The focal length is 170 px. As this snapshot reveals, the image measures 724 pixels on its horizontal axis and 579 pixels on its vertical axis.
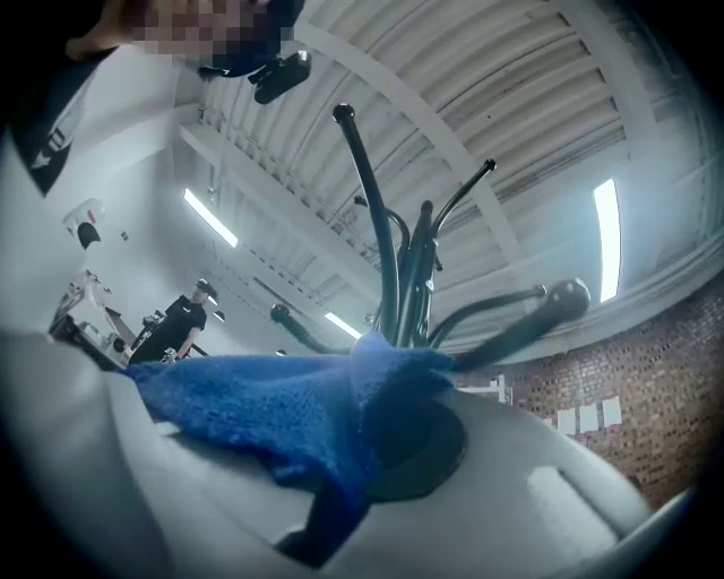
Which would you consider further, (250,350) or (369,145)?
(250,350)

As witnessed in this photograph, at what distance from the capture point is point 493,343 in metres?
0.080

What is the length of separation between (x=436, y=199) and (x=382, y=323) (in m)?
1.685

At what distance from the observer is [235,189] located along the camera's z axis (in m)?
2.047

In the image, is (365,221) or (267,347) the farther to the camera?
(267,347)

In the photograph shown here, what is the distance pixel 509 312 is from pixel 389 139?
265.8 cm

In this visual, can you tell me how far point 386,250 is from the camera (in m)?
0.125

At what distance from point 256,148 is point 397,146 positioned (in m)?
1.718

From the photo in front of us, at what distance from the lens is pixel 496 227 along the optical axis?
3.925 ft

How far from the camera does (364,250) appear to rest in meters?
2.193

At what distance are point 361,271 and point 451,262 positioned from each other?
111.8 cm

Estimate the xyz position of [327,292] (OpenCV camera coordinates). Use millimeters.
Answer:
(-740, 145, 3219)

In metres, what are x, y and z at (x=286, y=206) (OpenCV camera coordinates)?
(-0.939, -0.930, 1.808)

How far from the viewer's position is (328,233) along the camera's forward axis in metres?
2.059

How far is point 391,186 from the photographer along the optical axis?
149.2 centimetres

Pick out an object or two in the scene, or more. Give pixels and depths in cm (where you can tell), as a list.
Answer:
- cloth [283, 406]
- pole [413, 283]: 14.8 cm

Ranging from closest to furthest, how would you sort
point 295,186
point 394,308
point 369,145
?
point 394,308 → point 369,145 → point 295,186

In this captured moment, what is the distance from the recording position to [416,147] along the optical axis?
1.169 meters
